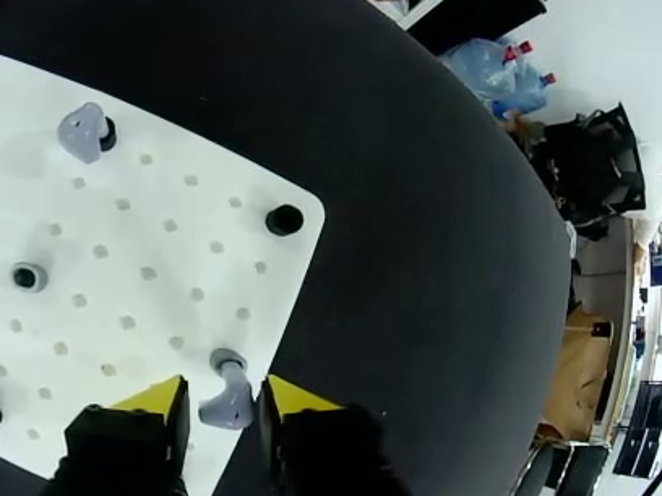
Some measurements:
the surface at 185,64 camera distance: 132 millimetres
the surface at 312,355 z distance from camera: 152 millimetres
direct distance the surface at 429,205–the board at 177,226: 146 millimetres
